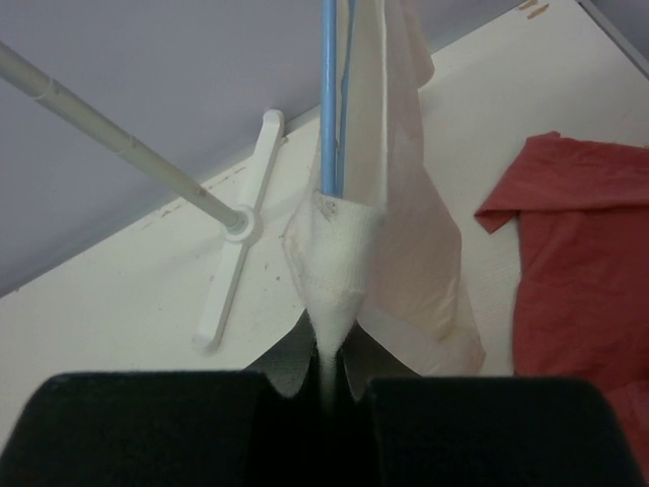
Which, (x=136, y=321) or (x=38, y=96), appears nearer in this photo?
(x=38, y=96)

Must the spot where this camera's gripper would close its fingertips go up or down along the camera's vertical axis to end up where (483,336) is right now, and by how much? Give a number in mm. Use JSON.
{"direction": "down", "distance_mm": 84}

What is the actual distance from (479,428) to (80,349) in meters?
0.75

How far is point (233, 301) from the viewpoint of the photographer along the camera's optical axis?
577 mm

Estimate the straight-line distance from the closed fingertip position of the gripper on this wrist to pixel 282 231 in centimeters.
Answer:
44.1

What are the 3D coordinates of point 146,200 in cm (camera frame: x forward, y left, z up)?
(67.8, 31.8, 8.4)

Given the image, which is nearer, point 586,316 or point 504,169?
point 586,316

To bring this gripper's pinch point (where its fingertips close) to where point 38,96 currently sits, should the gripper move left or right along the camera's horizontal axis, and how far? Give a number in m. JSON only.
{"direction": "left", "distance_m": 0.212}

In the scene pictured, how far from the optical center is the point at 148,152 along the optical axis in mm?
382

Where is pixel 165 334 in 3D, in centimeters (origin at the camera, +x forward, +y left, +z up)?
(59.8, 25.1, -12.7)

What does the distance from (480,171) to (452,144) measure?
55 millimetres

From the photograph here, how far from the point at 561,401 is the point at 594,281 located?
48.2cm

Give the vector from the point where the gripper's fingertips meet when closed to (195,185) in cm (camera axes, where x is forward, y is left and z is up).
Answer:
(30.9, 15.7, 9.2)

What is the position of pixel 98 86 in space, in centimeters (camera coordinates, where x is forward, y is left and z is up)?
(47.7, 28.3, 19.7)

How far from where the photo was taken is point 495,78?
1.789 feet

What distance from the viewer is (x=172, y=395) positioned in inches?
1.31

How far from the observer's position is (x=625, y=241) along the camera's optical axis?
42.7 centimetres

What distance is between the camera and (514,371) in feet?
1.43

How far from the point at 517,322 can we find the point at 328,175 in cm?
41.1

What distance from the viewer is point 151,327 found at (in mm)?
609

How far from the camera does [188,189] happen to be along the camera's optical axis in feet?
1.48

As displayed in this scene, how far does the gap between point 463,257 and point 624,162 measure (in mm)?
203

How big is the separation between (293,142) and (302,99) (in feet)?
0.23

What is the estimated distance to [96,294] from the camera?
2.160 ft

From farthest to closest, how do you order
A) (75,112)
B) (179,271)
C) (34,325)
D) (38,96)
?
(34,325)
(179,271)
(75,112)
(38,96)

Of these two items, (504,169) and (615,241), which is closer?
(615,241)

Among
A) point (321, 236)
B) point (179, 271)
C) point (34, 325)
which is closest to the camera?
point (321, 236)
